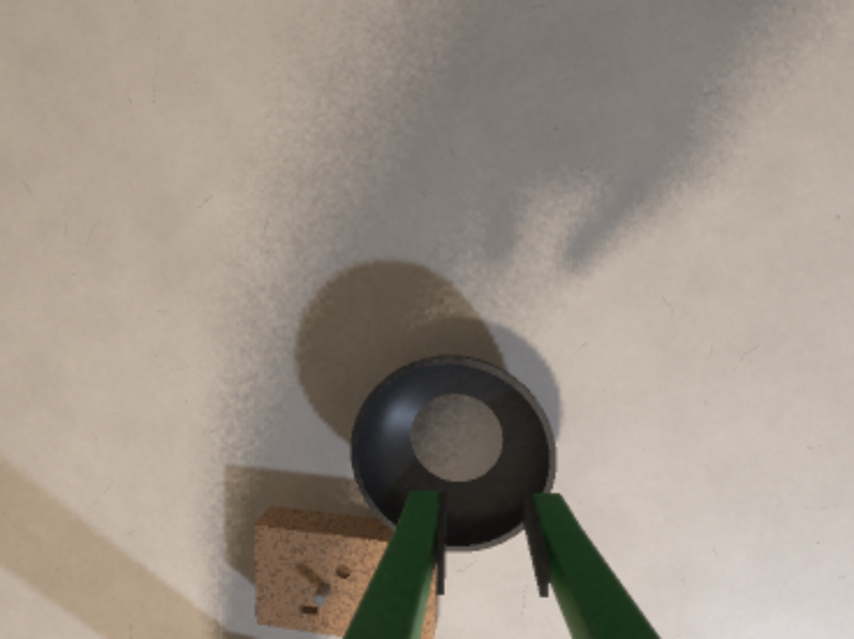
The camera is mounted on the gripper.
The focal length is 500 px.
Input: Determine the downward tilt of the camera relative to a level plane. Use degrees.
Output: 78 deg.
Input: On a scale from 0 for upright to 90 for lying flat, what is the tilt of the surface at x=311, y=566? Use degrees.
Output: 90 deg.
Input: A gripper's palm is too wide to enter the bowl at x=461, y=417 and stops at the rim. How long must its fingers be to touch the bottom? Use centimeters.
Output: 3 cm.
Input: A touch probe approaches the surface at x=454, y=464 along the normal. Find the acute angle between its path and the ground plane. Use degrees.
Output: 90 deg.
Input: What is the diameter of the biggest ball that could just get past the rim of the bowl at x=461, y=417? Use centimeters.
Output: 11 cm.
